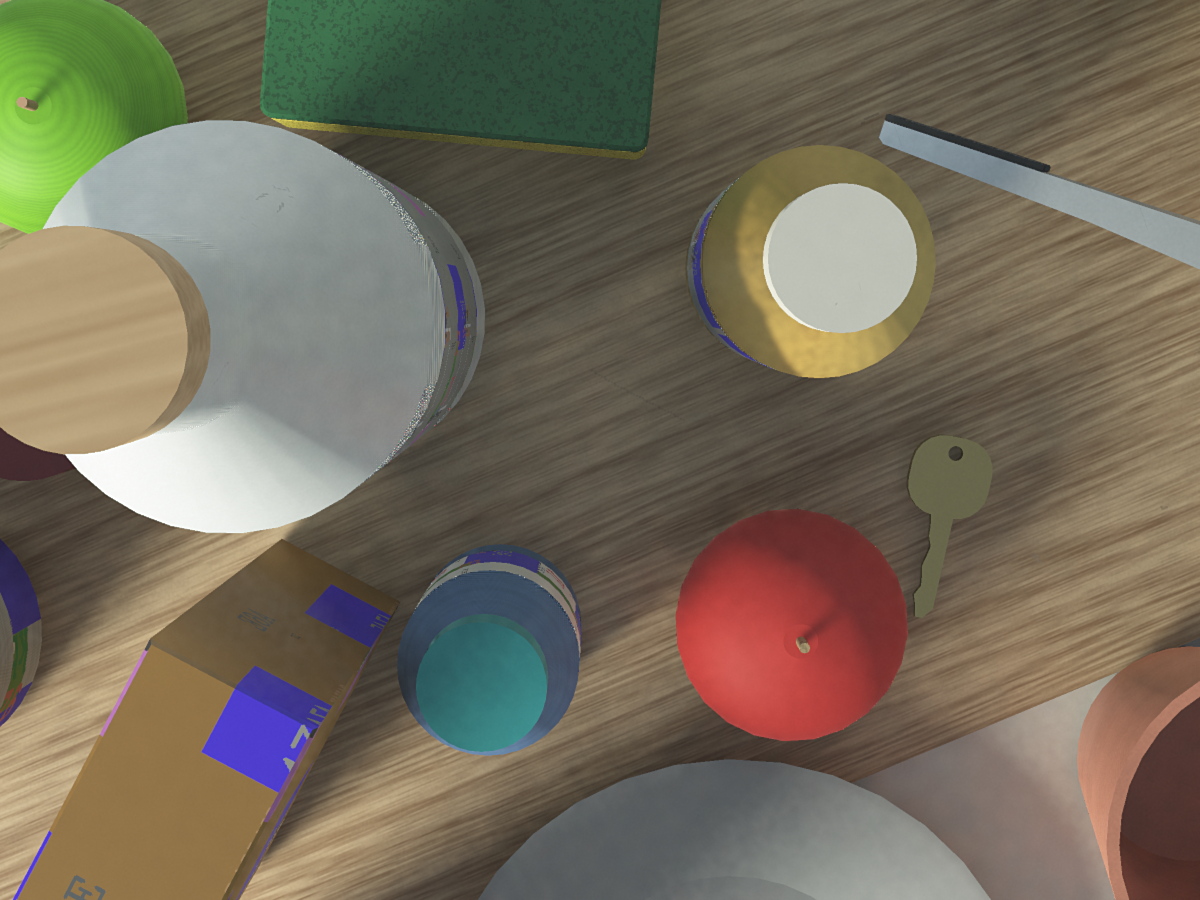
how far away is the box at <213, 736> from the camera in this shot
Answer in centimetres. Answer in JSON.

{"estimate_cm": 41.5}

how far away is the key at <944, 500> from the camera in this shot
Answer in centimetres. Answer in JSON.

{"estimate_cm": 58.3}

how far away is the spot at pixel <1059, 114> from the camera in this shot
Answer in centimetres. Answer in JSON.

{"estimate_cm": 57.9}

